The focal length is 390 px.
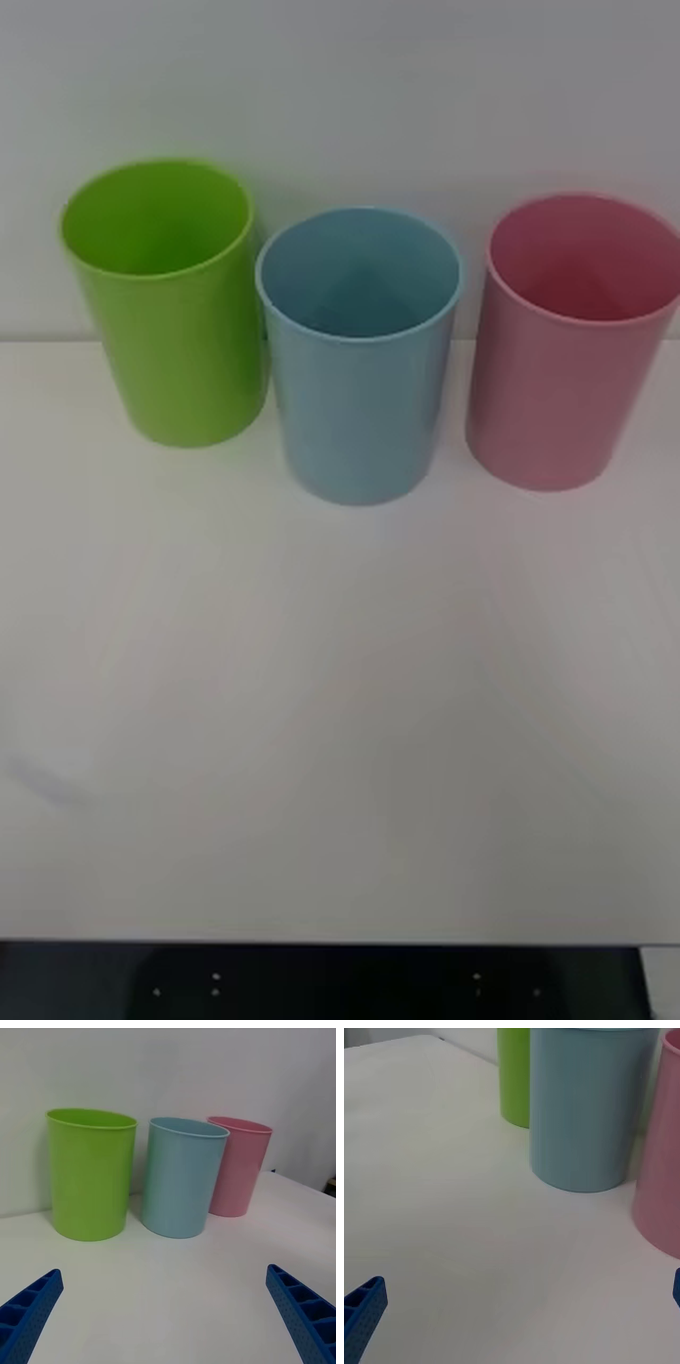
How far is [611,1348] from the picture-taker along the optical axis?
0.352 meters

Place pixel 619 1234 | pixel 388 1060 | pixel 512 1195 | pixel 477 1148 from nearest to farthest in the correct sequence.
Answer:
pixel 619 1234 → pixel 512 1195 → pixel 477 1148 → pixel 388 1060

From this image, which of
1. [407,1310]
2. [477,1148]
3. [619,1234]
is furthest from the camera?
[477,1148]

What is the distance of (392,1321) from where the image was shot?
1.234ft

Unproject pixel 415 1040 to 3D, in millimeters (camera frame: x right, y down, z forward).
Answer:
(-276, -449, 1094)

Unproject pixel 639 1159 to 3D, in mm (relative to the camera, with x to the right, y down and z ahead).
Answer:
(201, -58, 599)

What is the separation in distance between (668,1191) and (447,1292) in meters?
0.253

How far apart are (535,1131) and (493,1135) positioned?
0.483ft

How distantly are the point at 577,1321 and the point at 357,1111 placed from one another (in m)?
0.576

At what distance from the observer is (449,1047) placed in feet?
3.441

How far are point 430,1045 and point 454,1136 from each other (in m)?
0.528

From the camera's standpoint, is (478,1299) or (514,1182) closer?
(478,1299)

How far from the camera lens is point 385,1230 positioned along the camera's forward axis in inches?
18.70

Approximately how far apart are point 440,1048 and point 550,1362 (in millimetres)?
908

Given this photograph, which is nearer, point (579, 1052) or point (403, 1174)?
point (579, 1052)

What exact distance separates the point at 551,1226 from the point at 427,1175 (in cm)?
20.3

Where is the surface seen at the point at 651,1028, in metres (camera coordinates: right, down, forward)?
(0.154, -0.184, 0.405)

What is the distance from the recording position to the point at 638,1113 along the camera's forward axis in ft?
1.620

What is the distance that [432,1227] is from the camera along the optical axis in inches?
18.88

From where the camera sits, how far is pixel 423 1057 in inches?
38.57

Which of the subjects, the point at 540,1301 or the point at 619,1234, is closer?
the point at 540,1301

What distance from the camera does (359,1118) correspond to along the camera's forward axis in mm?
708

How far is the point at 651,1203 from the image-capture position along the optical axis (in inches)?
16.99
